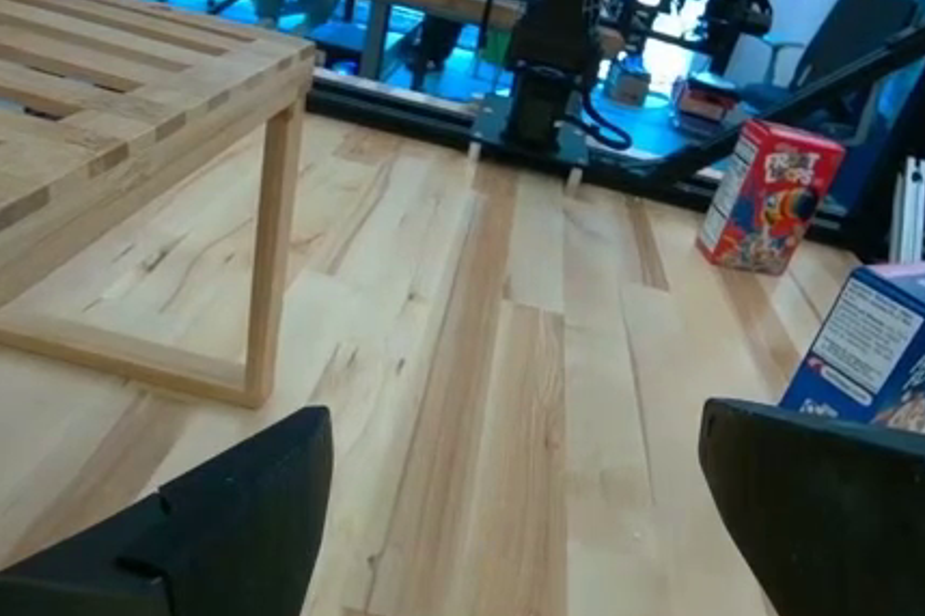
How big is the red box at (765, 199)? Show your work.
Physical span ≈ 13.1 cm
Opposite edges: (733, 269), (798, 130)
Span in pixels = sqrt((798 - 733)^2 + (269 - 130)^2) = 153 px
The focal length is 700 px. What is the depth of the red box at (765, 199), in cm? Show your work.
Depth = focal length * physical span / span in pixels = 700 * 13.1 / 153 = 59.9 cm
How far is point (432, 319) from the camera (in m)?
0.448
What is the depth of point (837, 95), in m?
0.702
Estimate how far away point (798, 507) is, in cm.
8.0
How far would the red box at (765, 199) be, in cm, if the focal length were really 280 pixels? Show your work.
Depth = focal length * physical span / span in pixels = 280 * 13.1 / 153 = 24.0 cm
